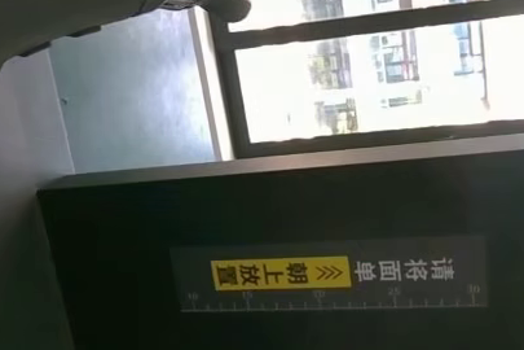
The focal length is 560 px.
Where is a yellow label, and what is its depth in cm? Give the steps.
Location: (274, 274)
Opposite edges: (212, 275), (350, 271)
Size in the image = √((350 − 212)² + (275 − 271)²) = 138 px
True size ≈ 9.3 cm
Depth = focal length × true size ÷ size in the image = 560 × 9.3 ÷ 138 = 37.7 cm
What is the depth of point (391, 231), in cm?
35.0
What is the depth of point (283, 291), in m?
0.37
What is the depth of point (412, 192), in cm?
34.4
